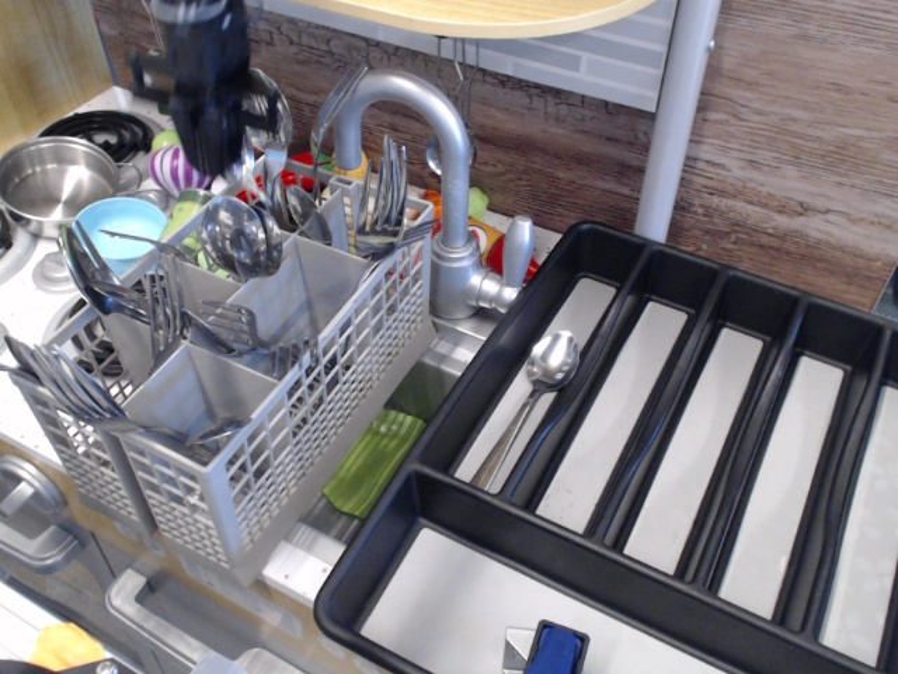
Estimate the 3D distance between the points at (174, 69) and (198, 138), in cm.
4.9
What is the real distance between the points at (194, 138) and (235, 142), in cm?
2.7
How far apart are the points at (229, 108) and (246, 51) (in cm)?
4.0
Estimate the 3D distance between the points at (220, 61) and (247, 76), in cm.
1.8
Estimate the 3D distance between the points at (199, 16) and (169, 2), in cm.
1.9
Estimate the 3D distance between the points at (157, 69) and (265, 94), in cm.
7.1
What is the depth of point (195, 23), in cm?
47.3
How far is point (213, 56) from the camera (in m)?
0.49
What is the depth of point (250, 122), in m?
0.51
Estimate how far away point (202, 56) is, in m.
0.49
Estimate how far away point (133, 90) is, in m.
0.53
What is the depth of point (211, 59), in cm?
48.8
